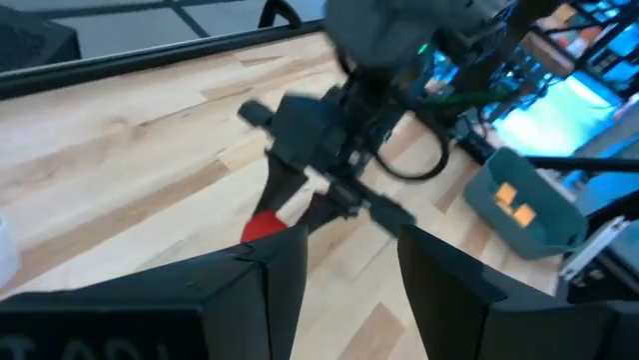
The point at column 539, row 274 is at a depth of 591 mm.
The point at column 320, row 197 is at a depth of 264 mm.
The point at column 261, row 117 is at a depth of 287 mm.
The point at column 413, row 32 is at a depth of 184 mm.
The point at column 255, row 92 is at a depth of 576 mm.
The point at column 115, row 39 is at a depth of 1698 mm.
